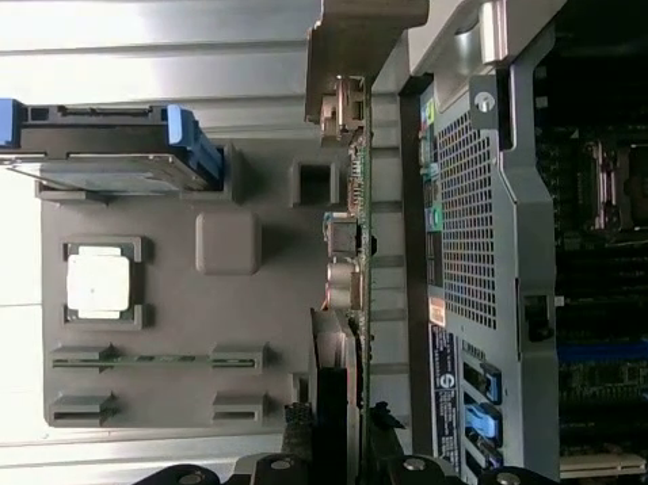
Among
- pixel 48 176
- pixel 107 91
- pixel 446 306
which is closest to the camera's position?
pixel 48 176

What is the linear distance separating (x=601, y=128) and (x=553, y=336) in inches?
8.63

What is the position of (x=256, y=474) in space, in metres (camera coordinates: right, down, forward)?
(-0.013, 0.045, 0.100)

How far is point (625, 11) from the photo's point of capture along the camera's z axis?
300 millimetres

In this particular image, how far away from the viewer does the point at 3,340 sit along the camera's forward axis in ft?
1.253

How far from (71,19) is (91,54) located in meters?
0.030

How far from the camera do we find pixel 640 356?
1.240 feet

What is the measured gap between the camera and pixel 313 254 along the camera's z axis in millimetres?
387

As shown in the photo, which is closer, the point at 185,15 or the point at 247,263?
the point at 247,263

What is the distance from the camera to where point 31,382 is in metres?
0.382

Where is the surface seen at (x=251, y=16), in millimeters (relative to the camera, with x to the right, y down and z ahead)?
(-53, -164, 392)

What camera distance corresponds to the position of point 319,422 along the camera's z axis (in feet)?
0.432

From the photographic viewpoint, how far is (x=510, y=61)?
0.239 metres

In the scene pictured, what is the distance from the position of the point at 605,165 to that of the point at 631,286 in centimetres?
8.8

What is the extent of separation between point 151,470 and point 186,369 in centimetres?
8.3

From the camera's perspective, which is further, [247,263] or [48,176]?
[48,176]

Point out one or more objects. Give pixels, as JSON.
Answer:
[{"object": "pale bracket", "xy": [359, 25]}]

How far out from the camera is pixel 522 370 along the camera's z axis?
227 mm
